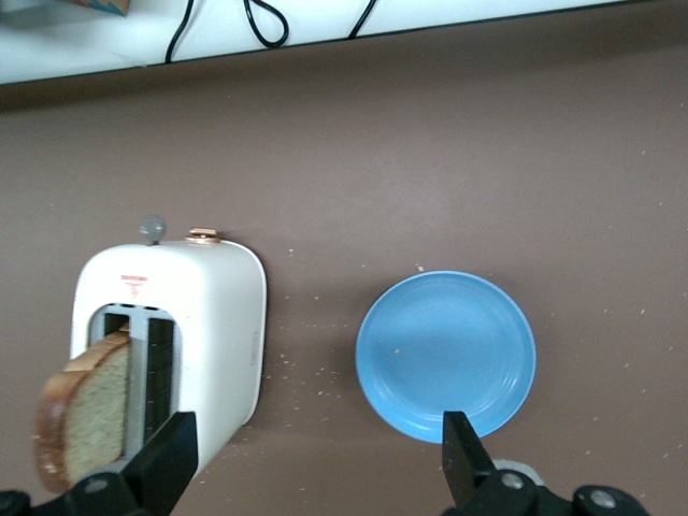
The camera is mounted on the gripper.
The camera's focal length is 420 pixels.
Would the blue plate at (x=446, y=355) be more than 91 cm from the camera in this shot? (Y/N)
N
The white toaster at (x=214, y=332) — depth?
The white toaster at (x=214, y=332) sits 36.1 cm from the camera.
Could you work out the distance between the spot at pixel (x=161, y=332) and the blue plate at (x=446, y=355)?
The vector from the spot at pixel (x=161, y=332) to the blue plate at (x=446, y=355) has a length of 30.5 cm.
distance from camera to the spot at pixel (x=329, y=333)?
The spot at pixel (x=329, y=333) is at a depth of 50.2 cm.
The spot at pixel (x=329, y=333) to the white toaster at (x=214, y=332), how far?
A straight line from the spot at pixel (x=329, y=333) to the white toaster at (x=214, y=332) would be 17.1 cm long.
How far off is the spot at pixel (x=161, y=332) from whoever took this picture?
The spot at pixel (x=161, y=332) sits 37.7 cm from the camera.
